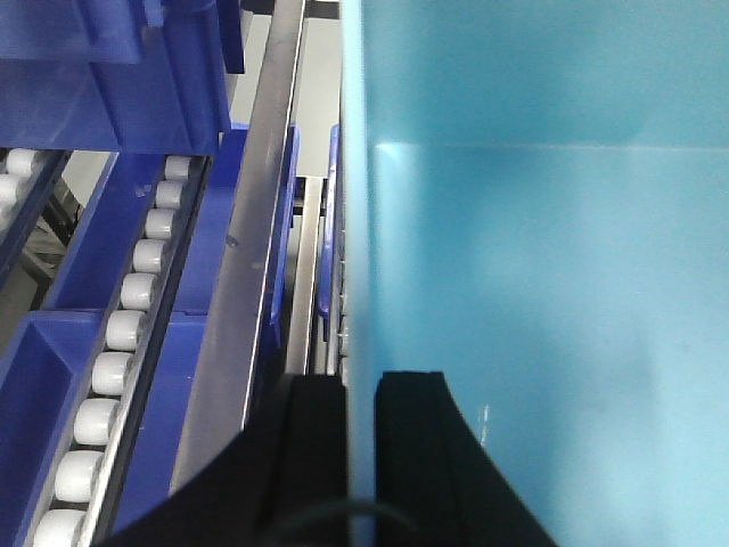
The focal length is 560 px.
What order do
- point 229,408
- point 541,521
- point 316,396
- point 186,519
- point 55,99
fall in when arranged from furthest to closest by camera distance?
1. point 55,99
2. point 229,408
3. point 541,521
4. point 316,396
5. point 186,519

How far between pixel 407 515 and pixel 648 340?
162 millimetres

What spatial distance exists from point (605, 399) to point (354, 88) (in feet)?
0.48

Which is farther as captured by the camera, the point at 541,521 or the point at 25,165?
the point at 25,165

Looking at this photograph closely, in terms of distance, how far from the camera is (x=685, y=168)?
0.740ft

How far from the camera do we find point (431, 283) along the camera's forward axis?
0.719ft

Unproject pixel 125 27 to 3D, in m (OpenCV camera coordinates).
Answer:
(-0.152, -0.151, 0.383)

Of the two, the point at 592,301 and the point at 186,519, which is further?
the point at 592,301

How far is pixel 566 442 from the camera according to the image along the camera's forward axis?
20.0 centimetres

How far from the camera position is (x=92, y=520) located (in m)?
0.34

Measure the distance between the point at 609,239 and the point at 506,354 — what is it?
0.06 meters

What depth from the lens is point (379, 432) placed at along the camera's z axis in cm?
9.1

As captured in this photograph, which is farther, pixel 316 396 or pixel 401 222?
pixel 401 222

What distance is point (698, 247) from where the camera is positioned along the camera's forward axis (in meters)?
0.21

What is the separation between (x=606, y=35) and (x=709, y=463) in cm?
15.0

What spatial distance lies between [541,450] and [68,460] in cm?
29.6

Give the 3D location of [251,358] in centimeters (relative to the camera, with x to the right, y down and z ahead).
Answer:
(-6.7, 7.4, 38.2)

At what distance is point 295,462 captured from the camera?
86 mm

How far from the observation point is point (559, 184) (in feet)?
0.73

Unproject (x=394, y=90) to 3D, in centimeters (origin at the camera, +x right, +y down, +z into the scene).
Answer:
(1.7, -6.2, 21.9)

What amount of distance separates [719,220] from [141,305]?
39.0 cm

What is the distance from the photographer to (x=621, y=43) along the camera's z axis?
19.9 centimetres

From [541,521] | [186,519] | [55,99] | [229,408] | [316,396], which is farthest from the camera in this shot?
[55,99]
